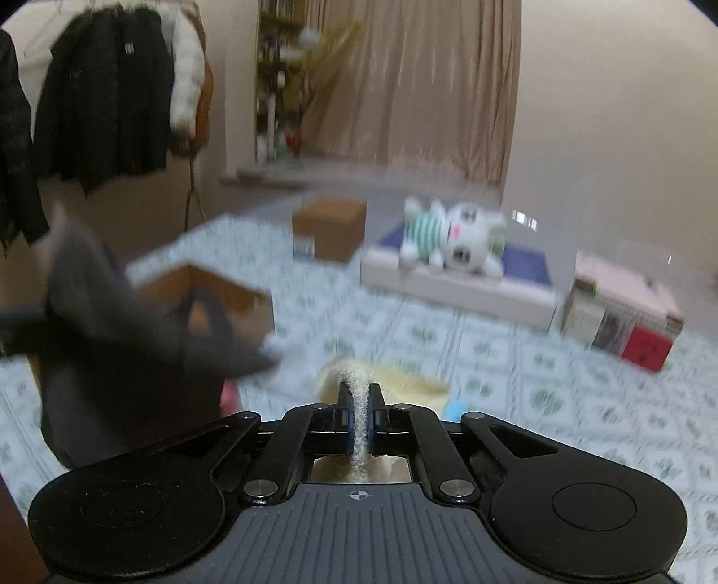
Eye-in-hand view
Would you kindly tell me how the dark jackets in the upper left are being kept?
They are hanging up on a rack.

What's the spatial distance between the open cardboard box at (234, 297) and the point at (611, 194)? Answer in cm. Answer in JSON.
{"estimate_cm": 142.6}

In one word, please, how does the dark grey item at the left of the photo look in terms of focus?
Blurry

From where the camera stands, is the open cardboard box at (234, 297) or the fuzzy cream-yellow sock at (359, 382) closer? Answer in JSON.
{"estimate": "fuzzy cream-yellow sock"}

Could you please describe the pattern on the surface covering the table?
It has a light grid of squares with small plant-like motifs inside them.

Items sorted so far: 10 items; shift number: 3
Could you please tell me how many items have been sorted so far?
10 items

